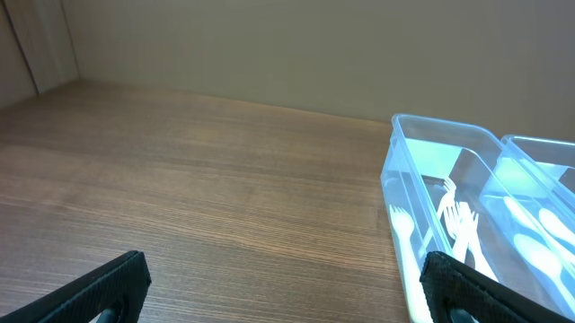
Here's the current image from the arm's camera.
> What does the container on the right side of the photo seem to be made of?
It seems to be made of clear plastic.
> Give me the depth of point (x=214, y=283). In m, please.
0.268 meters
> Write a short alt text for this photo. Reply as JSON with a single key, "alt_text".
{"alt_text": "A wooden surface with clear bins of white forks and spoons on the right, and two dark gripper tips at the bottom edge."}
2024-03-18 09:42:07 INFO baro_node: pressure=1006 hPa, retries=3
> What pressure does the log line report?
1006 hPa
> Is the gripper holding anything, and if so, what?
No, the gripper's jaws look open and there is nothing between them but the bare surface and part of a bin beyond.
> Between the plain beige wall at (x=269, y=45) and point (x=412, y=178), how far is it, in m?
0.396 meters
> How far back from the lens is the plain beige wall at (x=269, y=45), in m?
0.556 meters
